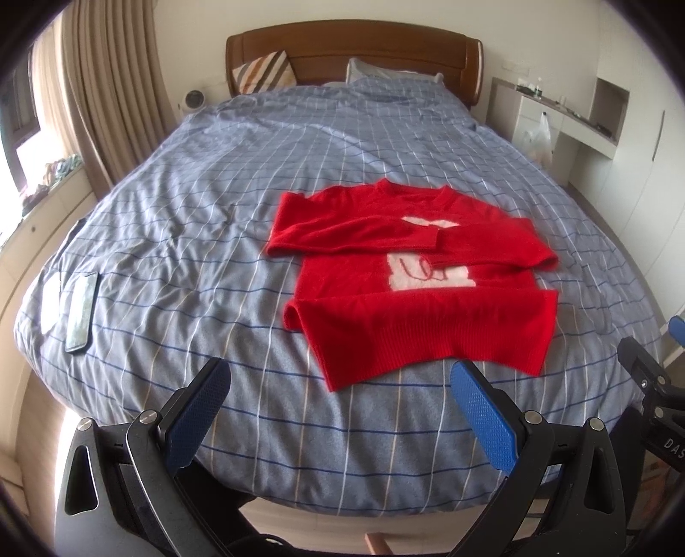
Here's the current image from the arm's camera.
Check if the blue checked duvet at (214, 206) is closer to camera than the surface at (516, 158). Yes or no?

yes

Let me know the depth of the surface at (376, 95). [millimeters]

1155 millimeters

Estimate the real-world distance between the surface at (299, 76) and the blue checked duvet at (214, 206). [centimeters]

155.2 centimeters

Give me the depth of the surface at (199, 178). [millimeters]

535 millimeters

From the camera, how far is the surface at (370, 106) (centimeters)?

102.8 centimeters

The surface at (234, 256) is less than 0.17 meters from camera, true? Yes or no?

no

